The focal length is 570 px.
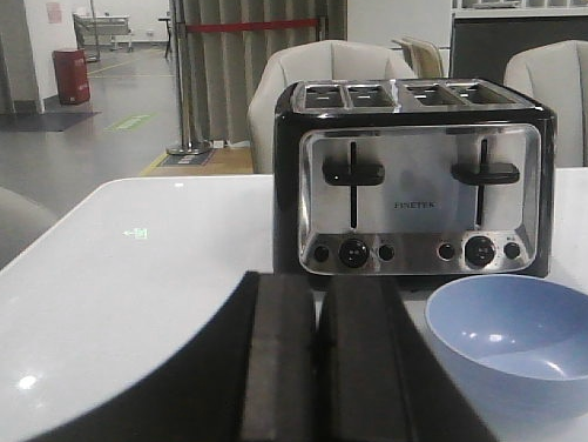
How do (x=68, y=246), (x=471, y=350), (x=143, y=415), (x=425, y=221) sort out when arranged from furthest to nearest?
(x=68, y=246) > (x=425, y=221) > (x=471, y=350) > (x=143, y=415)

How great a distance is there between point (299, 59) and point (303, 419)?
5.145 ft

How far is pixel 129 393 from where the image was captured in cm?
7.6

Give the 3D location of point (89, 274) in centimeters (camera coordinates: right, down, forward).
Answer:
(-21.5, 5.6, 62.8)

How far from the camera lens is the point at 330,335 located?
0.096m

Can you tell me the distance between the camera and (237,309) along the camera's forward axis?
0.336 ft

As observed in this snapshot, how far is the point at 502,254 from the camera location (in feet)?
1.725

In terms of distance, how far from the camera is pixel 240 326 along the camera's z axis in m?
0.096

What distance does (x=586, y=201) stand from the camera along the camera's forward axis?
0.782m

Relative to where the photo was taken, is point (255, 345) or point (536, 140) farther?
point (536, 140)

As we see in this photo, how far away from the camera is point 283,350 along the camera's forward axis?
92 millimetres

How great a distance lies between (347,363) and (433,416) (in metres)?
0.015

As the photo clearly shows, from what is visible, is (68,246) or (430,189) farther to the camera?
(68,246)

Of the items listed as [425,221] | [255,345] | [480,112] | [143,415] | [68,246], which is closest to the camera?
[143,415]

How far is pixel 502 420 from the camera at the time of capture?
1.278 feet

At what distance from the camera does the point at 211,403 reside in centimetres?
7.5

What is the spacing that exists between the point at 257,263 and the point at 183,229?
0.144 meters

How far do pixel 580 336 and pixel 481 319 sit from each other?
7.1cm

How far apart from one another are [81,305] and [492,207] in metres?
0.396

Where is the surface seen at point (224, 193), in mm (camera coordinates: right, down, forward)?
(-104, -42, 866)

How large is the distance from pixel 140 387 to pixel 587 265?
619mm

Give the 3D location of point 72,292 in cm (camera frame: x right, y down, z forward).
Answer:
(-22.0, 7.0, 59.2)
